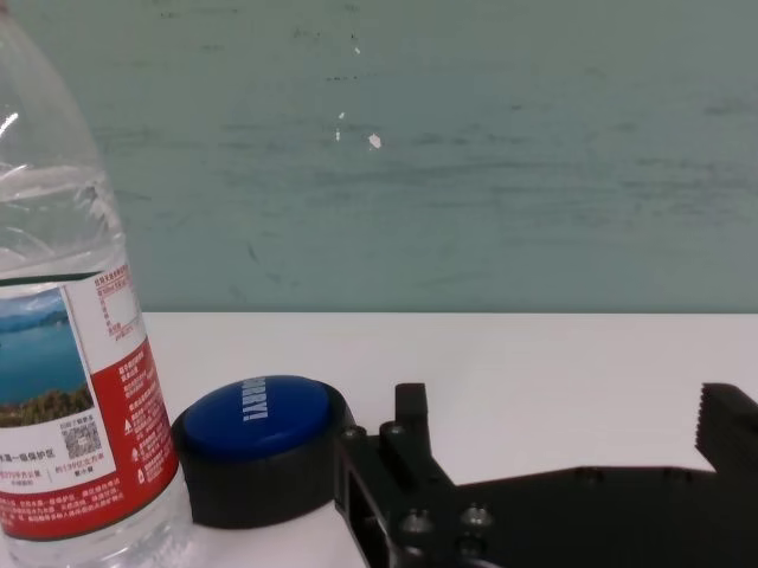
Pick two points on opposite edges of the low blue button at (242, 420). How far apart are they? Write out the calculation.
Real size ≈ 6.1 cm
Edge pixels: (185, 432), (328, 404)
Size in pixels = √((328 - 185)² + (432 - 404)²) = 146 px
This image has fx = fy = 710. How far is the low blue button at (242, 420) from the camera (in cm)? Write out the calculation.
Distance = focal length · real size / size in pixels = 710 · 6.1 / 146 = 29.7 cm
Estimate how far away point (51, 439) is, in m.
0.225
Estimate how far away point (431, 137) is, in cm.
47.1
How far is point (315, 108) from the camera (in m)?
0.485
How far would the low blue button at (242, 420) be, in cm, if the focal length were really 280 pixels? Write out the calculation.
Distance = focal length · real size / size in pixels = 280 · 6.1 / 146 = 11.7 cm
